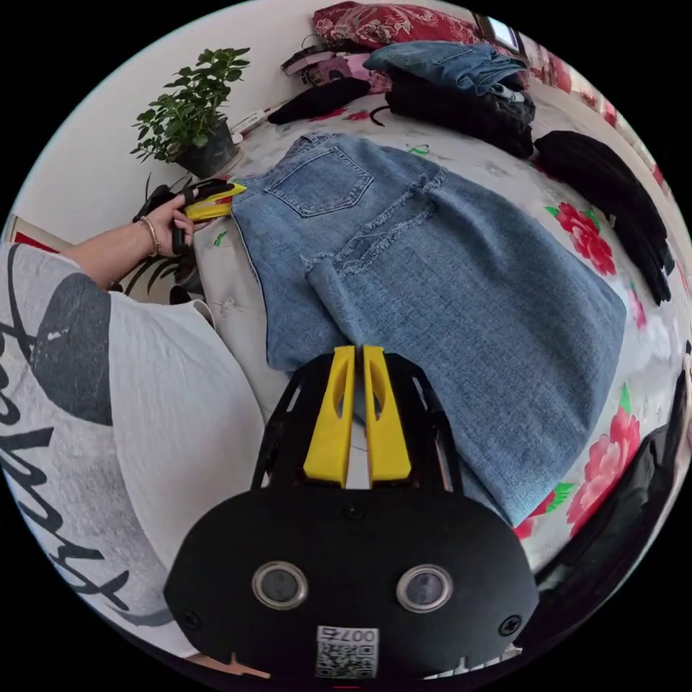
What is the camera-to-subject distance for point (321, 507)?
4.4 cm
